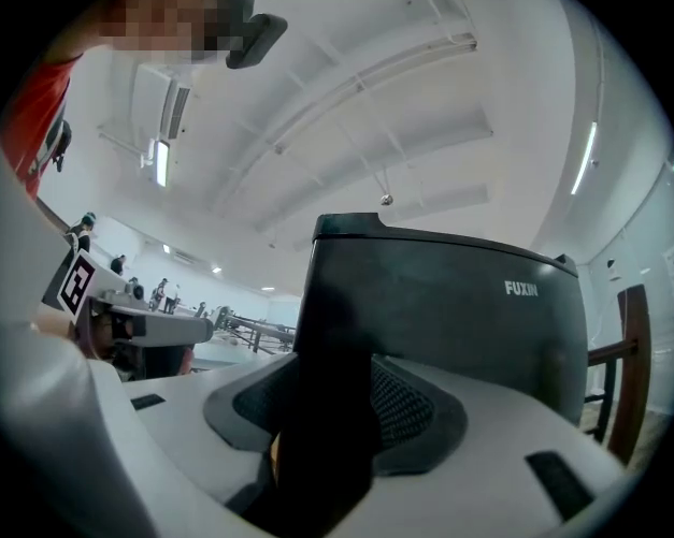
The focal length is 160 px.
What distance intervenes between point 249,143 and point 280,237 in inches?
135.28

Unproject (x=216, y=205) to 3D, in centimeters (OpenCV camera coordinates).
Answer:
(-318.1, -169.1, 357.0)

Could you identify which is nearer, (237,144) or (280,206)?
(237,144)

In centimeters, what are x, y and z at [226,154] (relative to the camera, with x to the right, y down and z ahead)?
(-203.6, -213.2, 228.7)

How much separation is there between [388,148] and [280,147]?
1.73m

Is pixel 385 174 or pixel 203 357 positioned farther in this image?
pixel 385 174

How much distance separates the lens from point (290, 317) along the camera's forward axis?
23.695ft

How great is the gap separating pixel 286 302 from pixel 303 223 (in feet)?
14.04

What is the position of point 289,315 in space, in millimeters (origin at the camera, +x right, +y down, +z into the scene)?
(-2207, 2159, 7253)

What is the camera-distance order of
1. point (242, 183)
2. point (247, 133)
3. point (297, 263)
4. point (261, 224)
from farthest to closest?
1. point (297, 263)
2. point (261, 224)
3. point (242, 183)
4. point (247, 133)

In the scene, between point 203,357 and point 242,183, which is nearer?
point 203,357

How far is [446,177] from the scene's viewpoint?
8.184 ft

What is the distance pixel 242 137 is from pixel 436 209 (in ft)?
13.20

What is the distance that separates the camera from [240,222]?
14.504ft

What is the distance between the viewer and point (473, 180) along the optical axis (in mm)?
2360

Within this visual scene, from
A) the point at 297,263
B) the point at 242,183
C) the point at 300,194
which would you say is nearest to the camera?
the point at 242,183

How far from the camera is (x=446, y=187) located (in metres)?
2.69

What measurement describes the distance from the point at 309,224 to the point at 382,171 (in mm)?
2709

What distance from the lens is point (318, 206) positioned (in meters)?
3.88

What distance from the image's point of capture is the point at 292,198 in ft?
11.57

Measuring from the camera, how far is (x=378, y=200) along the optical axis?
3390mm

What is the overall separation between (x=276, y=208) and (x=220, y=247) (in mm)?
2949

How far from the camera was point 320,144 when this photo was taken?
7.423 ft
